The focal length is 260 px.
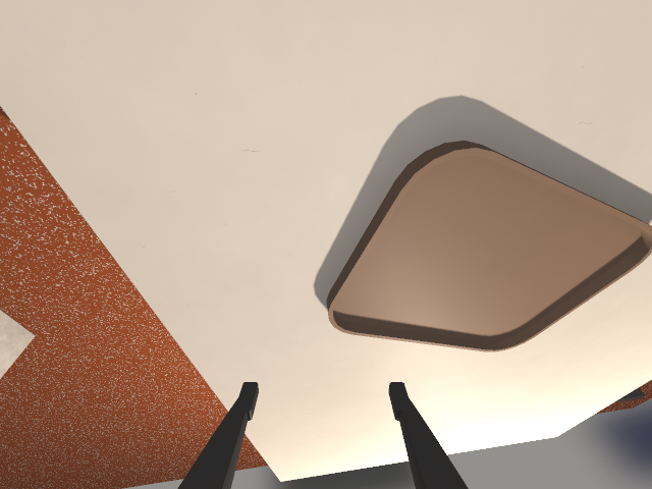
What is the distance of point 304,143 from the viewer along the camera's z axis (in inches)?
6.54

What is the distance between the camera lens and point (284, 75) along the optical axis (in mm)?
143

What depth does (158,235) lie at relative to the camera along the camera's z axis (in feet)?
0.643

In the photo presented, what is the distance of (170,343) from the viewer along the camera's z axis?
5.467 ft

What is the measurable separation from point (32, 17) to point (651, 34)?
319 millimetres

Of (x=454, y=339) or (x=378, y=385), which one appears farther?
(x=378, y=385)

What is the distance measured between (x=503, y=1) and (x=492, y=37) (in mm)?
14

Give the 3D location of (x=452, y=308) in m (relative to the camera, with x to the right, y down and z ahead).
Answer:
(0.142, 0.071, 0.295)

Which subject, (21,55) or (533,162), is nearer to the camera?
(21,55)

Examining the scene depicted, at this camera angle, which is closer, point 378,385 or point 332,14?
point 332,14

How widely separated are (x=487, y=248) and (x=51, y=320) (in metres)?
2.037

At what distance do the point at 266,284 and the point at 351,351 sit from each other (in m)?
0.163

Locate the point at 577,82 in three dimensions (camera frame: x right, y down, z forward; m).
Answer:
(0.154, -0.100, 0.162)

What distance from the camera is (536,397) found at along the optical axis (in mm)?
539

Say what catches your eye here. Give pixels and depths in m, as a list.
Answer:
- tray (480, 254): 0.245 m

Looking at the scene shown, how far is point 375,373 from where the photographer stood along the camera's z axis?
15.05 inches

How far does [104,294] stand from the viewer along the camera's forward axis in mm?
1343

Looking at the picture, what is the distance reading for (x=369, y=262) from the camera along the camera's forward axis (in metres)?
0.235
